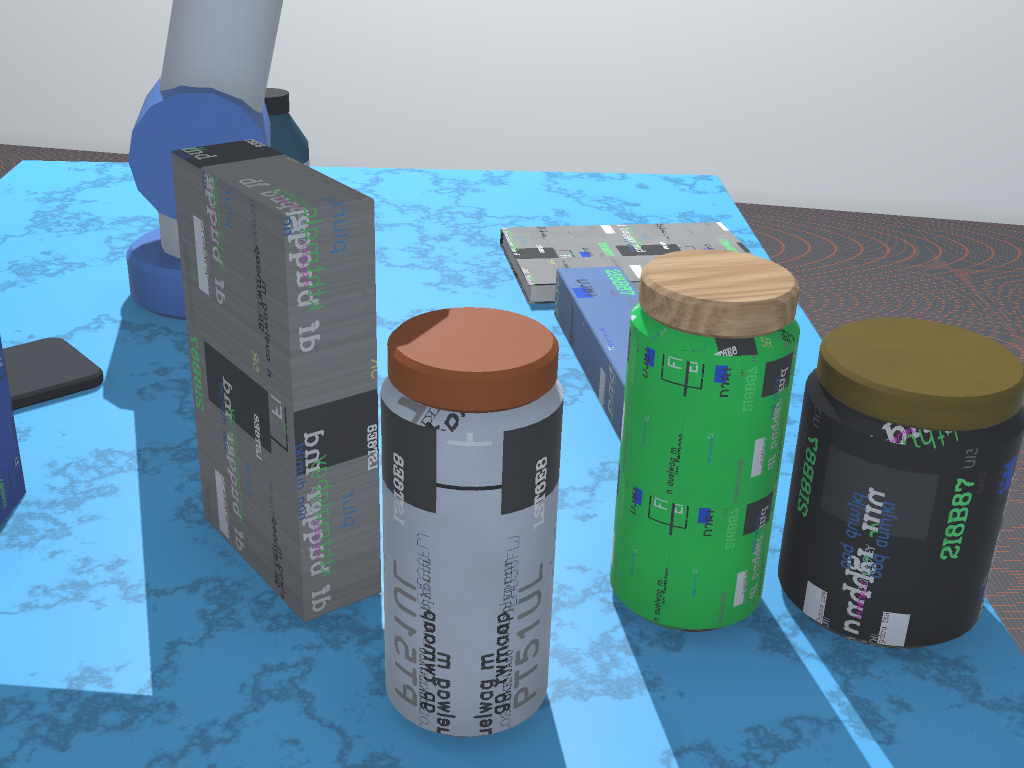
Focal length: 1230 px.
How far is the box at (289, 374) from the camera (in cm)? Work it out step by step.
Real size ≈ 20.0 cm
Edge pixels: (269, 147), (312, 618)
Size in the image = √((312 − 269)² + (618 − 147)²) = 473 px
Distance from the camera = focal length × real size / size in the image = 1230 × 20.0 / 473 = 52.0 cm
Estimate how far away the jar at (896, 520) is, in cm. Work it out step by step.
Real size ≈ 14.0 cm
Edge pixels: (878, 646), (927, 321)
Size in the image = √((927 − 878)² + (646 − 321)²) = 329 px
Distance from the camera = focal length × real size / size in the image = 1230 × 14.0 / 329 = 52.3 cm
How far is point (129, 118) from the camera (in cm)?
387.3
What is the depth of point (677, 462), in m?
0.488
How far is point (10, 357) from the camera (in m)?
0.733
